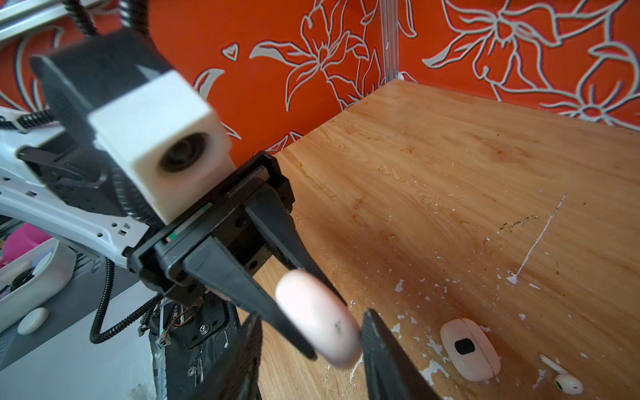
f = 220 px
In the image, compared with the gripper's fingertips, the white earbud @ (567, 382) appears lower.
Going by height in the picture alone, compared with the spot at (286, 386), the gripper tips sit higher.
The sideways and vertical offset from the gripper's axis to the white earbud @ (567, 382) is 9.8 in right and 6.4 in down.
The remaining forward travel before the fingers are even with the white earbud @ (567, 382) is 2.3 in.
